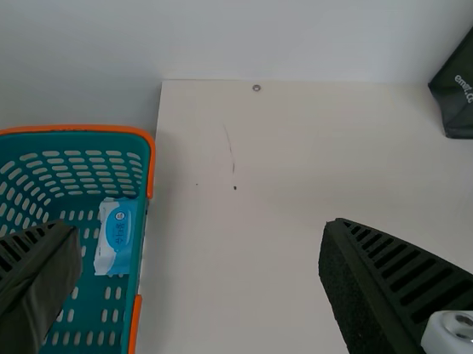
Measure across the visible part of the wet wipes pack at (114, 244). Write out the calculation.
Physical span ≈ 13.1 cm
Opposite edges: (111, 274), (119, 199)
Span in pixels = √((119 - 111)² + (274 - 199)²) = 75 px
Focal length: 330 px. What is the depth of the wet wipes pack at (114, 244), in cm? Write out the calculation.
Distance from the camera = focal length × physical span / span in pixels = 330 × 13.1 / 75 = 57.6 cm
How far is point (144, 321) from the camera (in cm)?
42.3
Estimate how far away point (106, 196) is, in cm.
63.6
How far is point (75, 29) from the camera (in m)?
0.517
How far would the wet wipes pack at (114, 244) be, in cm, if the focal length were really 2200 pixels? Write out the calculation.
Distance from the camera = focal length × physical span / span in pixels = 2200 × 13.1 / 75 = 384.3 cm
